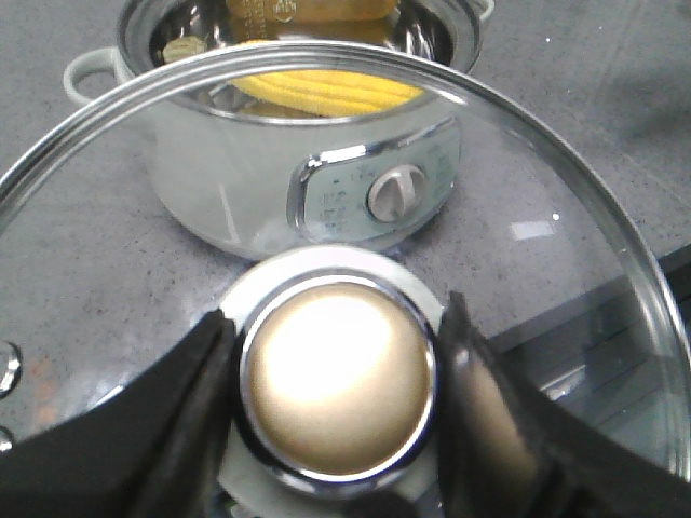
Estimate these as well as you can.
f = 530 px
<question>The yellow corn at x=324, y=92 farther than the surface at x=404, y=313 by? A rough figure will do.</question>
<answer>~26cm</answer>
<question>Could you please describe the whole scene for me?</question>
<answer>A gripper holds a clear lid by its round, cream-coloured knob, close to the camera. Behind it, a pale pot with a dial on its front stands on a grey speckled countertop. Inside the pot are a yellow corn cob and an orange-brown item.</answer>
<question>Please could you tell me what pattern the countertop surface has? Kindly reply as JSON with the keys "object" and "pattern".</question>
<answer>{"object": "countertop", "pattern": "speckled"}</answer>
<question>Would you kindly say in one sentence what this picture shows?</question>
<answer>A gripper is holding a clear lid by its knob in front of an open, pale pot with food-like items inside, on a grey countertop.</answer>
<question>ok so the pot at x=271, y=185 and the surface at x=638, y=295, which one is further away from the camera in this shot</question>
<answer>The pot at x=271, y=185</answer>
<question>How far is the pot at x=271, y=185 to the yellow corn at x=324, y=92? A rough figure will do.</question>
<answer>~10cm</answer>
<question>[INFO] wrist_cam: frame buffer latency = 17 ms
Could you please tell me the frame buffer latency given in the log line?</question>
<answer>17 ms</answer>
